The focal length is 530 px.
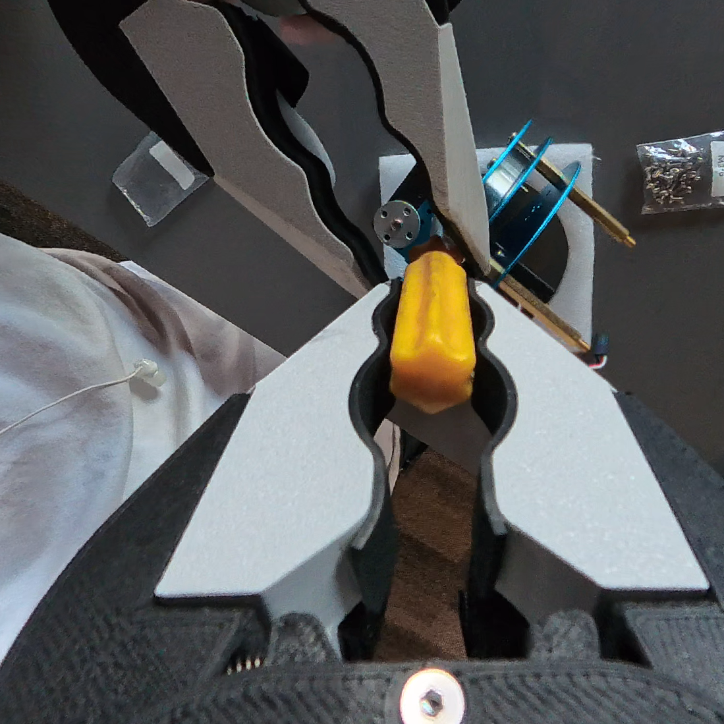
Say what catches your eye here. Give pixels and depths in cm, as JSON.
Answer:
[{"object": "yellow screwdriver", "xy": [430, 354], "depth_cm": 9.9}]

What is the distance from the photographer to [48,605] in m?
0.071

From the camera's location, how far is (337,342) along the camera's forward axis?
111 millimetres

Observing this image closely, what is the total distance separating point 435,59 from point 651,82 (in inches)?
8.32

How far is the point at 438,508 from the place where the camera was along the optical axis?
1.572 meters

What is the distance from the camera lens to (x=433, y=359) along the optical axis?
99 mm

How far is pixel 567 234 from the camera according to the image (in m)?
0.288

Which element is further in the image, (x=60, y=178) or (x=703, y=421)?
(x=60, y=178)

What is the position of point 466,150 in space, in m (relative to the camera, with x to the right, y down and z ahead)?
(0.029, -0.056, 0.135)

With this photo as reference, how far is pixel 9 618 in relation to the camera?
0.858 ft

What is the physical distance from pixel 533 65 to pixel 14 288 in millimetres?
302

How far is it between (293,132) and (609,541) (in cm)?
14.8

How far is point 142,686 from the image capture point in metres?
0.061

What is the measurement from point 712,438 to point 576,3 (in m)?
0.265

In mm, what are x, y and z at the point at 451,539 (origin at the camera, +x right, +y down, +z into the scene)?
(285, 533, 1595)

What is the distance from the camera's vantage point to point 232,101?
138 millimetres
